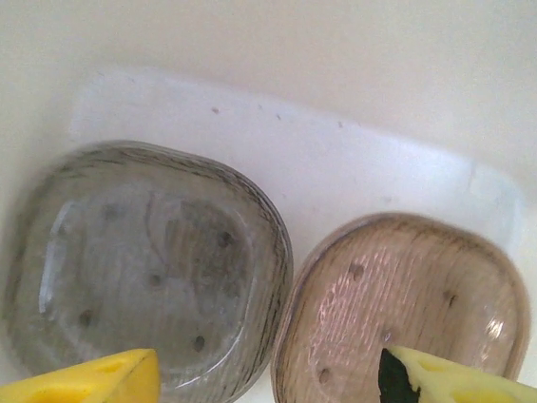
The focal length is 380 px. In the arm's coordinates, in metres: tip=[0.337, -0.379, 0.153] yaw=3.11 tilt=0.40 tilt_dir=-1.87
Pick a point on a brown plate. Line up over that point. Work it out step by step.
Brown plate: at (400, 279)
Where the gripper would land: (243, 274)
Offset right in the image ≈ 0.093 m
Offset up in the image ≈ -0.005 m
Image right, in the arm's axes = (cos(yaw), sin(yaw)) = (cos(3.11), sin(3.11)) = (-1.000, 0.032)
Image up, in the arm's axes = (-sin(yaw), cos(yaw)) = (-0.032, -1.000)
Move = offset right · image right + offset up · image up = 0.093 · (-1.000, 0.032) + (-0.005) · (-0.032, -1.000) = (-0.093, 0.008) m
New position = tip + move = (0.337, -0.379) + (-0.093, 0.008) = (0.244, -0.371) m
Length of the move = √((-0.093)² + 0.008²) = 0.093 m
Already lined up (within 0.02 m)? 0.093 ≥ 0.02, so no
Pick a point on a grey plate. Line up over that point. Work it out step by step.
Grey plate: at (146, 244)
Where the gripper would land: (243, 274)
Offset right in the image ≈ -0.056 m
Offset up in the image ≈ 0.019 m
Image right, in the arm's axes = (cos(yaw), sin(yaw)) = (cos(3.11), sin(3.11)) = (-1.000, 0.032)
Image up, in the arm's axes = (-sin(yaw), cos(yaw)) = (-0.032, -1.000)
Move = offset right · image right + offset up · image up = -0.056 · (-1.000, 0.032) + 0.019 · (-0.032, -1.000) = (0.055, -0.021) m
New position = tip + move = (0.337, -0.379) + (0.055, -0.021) = (0.392, -0.400) m
Length of the move = √(0.055² + (-0.021)²) = 0.059 m
Already lined up (within 0.02 m)? 0.059 ≥ 0.02, so no
